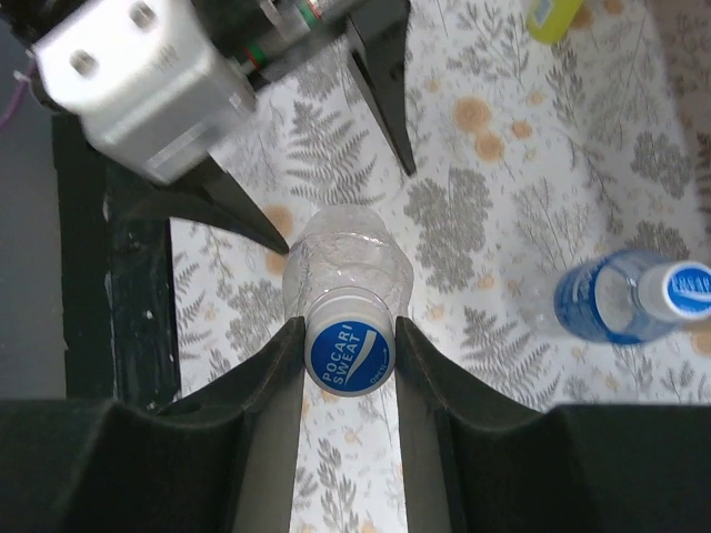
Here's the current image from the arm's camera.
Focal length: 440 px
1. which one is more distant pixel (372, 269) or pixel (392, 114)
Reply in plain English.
Pixel (392, 114) is further.
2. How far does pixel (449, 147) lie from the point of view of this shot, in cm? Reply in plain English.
It's about 46 centimetres away.
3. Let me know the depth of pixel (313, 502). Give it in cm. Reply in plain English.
I'd estimate 42 centimetres.
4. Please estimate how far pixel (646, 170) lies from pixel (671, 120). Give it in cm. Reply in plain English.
Looks like 6 centimetres.
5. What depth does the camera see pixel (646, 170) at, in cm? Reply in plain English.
The camera is 44 centimetres from pixel (646, 170).
